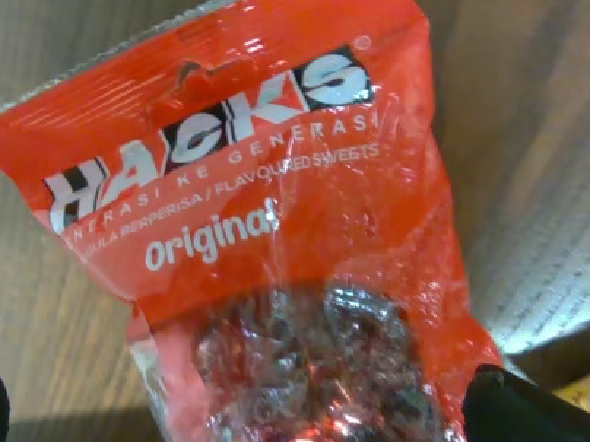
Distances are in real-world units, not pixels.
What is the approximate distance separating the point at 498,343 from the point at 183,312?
8.5 cm

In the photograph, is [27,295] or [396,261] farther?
[27,295]

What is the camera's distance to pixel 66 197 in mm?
111

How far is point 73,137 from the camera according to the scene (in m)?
0.112

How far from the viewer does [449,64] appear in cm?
12.5

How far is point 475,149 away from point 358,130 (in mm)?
36

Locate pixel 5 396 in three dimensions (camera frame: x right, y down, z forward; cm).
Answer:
(-5.9, 3.6, 8.9)

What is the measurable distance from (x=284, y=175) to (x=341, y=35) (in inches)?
1.39

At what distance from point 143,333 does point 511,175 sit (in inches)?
3.86

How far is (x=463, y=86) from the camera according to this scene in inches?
4.93

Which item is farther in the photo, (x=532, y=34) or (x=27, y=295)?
(x=27, y=295)

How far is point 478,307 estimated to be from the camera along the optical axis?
0.436 ft

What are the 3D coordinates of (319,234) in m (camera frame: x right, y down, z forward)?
(0.005, 0.003, 0.106)

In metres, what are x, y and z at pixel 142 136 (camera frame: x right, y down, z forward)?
(-0.037, -0.020, 0.110)

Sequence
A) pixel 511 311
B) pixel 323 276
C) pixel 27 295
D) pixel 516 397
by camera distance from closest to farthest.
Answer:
pixel 516 397
pixel 323 276
pixel 511 311
pixel 27 295

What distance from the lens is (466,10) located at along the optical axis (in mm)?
123

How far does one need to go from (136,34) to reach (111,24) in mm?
10

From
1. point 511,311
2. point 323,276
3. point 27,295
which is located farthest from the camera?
point 27,295

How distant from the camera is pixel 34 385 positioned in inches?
7.16

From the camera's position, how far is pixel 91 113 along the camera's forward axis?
0.367ft

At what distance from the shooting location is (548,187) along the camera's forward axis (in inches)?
4.90

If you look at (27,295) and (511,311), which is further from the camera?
(27,295)

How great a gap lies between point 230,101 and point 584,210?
89 mm
